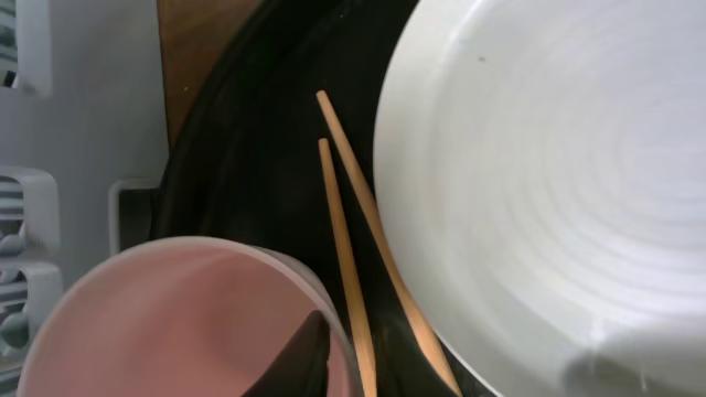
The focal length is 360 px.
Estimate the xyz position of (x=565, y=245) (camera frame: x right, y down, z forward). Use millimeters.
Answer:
(74, 16, 123)

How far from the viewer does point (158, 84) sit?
212 millimetres

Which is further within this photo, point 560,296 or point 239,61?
point 239,61

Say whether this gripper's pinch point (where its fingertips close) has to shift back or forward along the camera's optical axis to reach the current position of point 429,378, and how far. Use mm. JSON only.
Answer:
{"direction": "back", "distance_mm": 35}

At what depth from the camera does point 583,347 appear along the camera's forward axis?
0.119m

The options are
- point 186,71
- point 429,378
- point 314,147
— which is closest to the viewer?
point 429,378

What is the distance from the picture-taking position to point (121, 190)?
0.182m

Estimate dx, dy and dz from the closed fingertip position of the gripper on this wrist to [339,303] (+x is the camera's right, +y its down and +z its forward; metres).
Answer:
(-0.005, 0.012, 0.063)

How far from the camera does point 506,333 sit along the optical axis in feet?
0.408

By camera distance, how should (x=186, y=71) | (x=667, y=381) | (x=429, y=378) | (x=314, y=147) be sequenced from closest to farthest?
(x=429, y=378) → (x=667, y=381) → (x=314, y=147) → (x=186, y=71)

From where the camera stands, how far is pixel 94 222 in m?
0.168

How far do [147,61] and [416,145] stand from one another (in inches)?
6.76

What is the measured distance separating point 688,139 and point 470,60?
0.237 feet

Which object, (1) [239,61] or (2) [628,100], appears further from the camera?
(1) [239,61]

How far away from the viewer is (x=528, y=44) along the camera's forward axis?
0.129m

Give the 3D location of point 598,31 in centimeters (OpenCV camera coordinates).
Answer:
(8.5, -5.7, 12.1)

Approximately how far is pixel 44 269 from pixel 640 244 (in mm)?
227

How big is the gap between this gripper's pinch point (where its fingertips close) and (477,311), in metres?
0.056

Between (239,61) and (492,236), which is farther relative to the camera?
(239,61)

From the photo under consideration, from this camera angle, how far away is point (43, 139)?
15.7 cm

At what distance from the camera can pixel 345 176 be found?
0.159 meters

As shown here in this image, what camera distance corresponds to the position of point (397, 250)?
129 mm

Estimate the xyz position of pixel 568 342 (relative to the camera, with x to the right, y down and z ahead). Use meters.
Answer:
(0.074, 0.049, 0.120)

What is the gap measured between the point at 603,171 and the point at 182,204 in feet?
0.606

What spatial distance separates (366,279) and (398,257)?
3.0cm

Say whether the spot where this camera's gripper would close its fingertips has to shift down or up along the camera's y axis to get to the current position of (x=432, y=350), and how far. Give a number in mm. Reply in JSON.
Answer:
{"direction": "down", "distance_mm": 24}
